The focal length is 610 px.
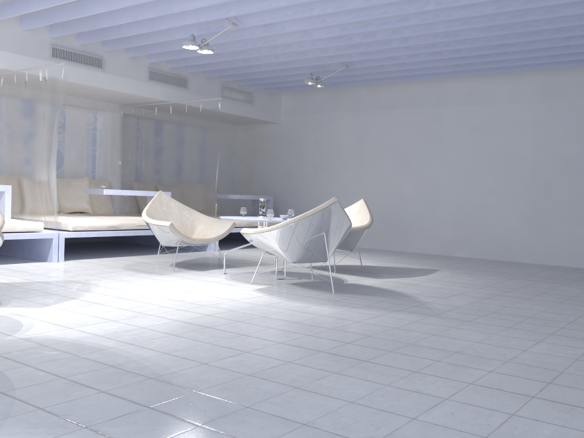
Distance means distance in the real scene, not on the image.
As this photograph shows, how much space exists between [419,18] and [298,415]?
4.72m

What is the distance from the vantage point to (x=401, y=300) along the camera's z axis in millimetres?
4566

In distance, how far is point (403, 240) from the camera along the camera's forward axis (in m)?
9.15

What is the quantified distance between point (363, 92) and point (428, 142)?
1.40 metres

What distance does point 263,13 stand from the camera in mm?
6103

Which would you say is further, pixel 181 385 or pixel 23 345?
pixel 23 345

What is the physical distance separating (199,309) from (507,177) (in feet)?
18.5

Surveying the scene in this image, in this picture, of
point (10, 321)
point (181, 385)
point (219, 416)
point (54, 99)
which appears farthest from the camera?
point (54, 99)

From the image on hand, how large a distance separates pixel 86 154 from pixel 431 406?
7.72m

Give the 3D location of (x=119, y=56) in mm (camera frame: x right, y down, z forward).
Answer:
(-2187, -2062, 7850)

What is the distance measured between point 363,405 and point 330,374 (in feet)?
1.26

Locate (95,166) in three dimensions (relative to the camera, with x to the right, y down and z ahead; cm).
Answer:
(-287, -77, 905)

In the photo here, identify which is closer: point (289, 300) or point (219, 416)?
point (219, 416)

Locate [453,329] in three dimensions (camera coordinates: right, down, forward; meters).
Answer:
(0.95, 0.65, 3.58)

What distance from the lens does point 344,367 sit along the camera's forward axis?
8.82 ft

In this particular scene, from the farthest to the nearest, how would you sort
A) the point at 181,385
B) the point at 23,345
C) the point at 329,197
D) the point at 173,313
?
the point at 329,197, the point at 173,313, the point at 23,345, the point at 181,385

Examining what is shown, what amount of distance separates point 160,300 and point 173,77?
16.6ft

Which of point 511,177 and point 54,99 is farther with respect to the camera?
point 511,177

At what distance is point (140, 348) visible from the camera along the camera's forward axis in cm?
291

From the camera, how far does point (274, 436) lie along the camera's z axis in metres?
1.90

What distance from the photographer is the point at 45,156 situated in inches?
247

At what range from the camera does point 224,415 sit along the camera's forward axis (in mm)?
2061

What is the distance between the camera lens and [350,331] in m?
3.44
